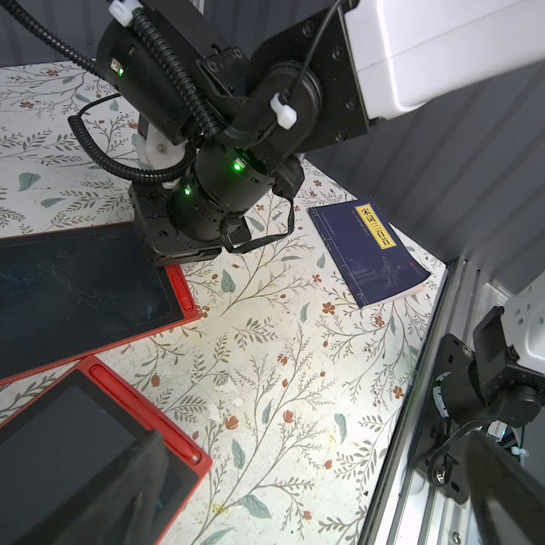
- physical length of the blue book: 185 mm
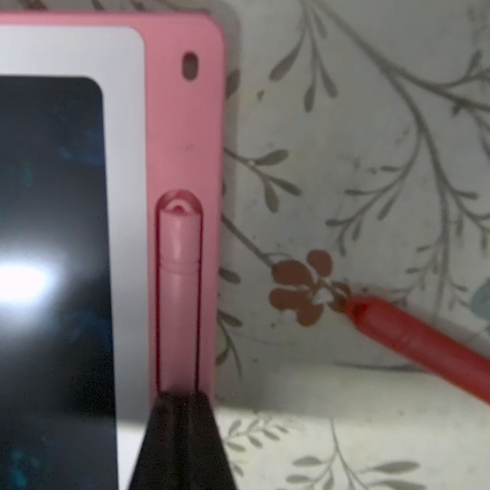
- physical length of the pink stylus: 46 mm
